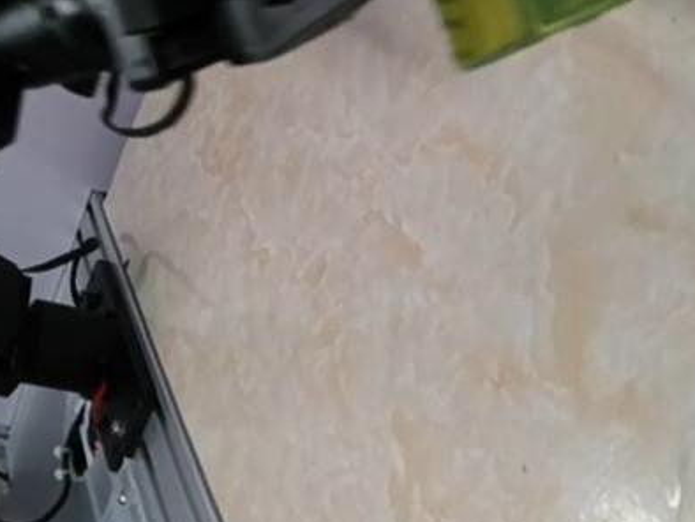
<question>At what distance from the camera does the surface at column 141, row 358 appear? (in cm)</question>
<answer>60.6 cm</answer>
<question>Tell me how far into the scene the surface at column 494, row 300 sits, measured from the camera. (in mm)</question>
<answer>325 mm</answer>
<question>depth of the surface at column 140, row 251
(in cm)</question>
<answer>67.5 cm</answer>
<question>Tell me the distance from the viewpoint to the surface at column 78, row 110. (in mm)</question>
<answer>798 mm</answer>
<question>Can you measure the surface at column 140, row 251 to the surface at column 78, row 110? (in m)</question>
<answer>0.200 m</answer>
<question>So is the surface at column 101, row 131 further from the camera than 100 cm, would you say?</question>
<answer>No</answer>
